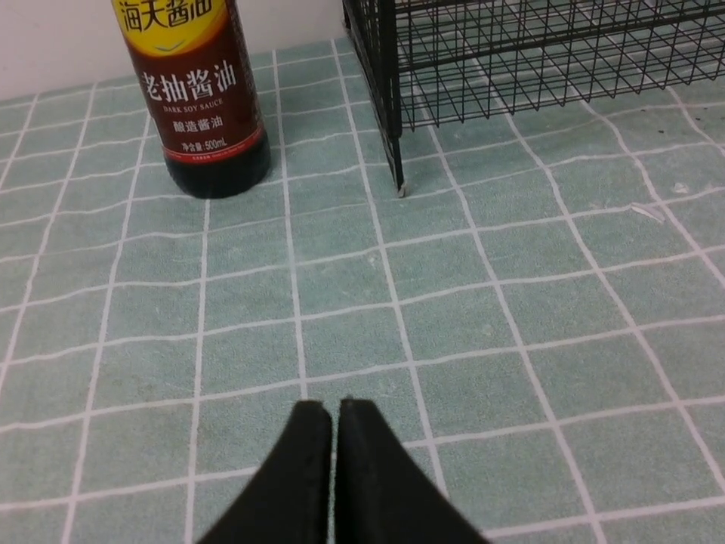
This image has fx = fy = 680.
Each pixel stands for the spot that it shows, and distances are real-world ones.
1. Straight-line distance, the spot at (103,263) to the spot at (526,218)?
22.7 cm.
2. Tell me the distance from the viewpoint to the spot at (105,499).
25.7 cm.
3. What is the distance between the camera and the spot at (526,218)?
36.5 cm.
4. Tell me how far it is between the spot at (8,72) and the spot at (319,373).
39.5 cm.
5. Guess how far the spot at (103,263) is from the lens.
36.3 cm.
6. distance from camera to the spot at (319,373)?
29.7 cm.
